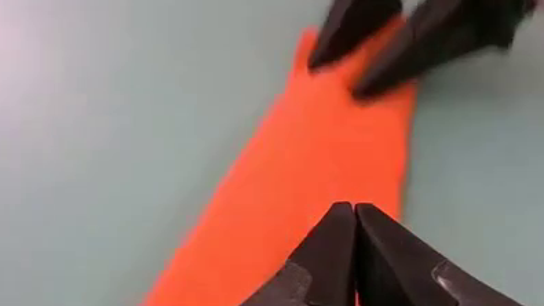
Operator: Find out if pixel <124, 192> is farther than 400 mm from the camera
Robot: no
Operator: Pixel <540, 292> — depth? Answer in a sentence.
Robot: I'd estimate 165 mm.
Operator: Pixel <83, 273> is further than pixel <340, 280> by how much? Tell me briefly.
Robot: Around 123 mm deeper.
Operator: dist pixel <451, 303> to pixel <25, 101>? Answer in a sentence.
Robot: It comes to 280 mm.
Operator: how far away is pixel <25, 101> from the camera in this shot
Tell me briefly.
Robot: 276 mm or so.
